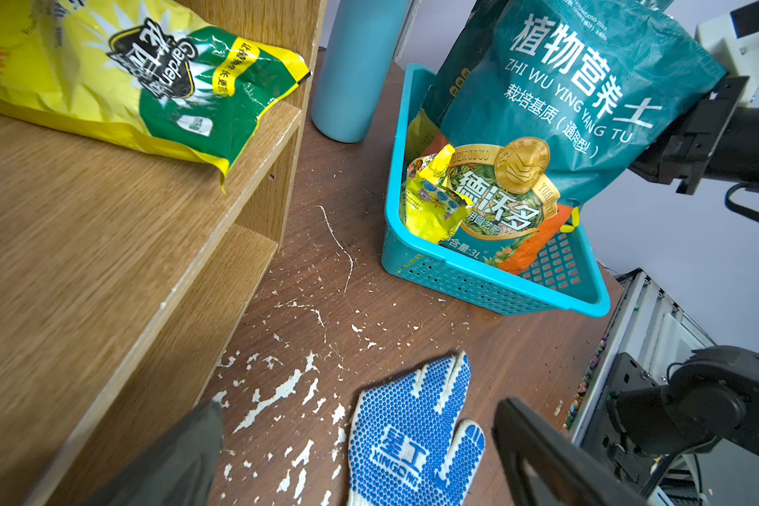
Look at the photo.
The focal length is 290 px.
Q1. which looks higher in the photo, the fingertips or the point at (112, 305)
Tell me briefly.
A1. The point at (112, 305) is higher in the photo.

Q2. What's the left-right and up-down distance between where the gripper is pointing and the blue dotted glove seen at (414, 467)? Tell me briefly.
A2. Shift 5.4 centimeters to the right and 18.8 centimeters down.

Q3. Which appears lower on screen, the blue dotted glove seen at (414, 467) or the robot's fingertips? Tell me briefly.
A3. The blue dotted glove seen at (414, 467) is lower in the image.

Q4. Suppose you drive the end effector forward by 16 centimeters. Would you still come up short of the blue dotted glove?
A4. No.

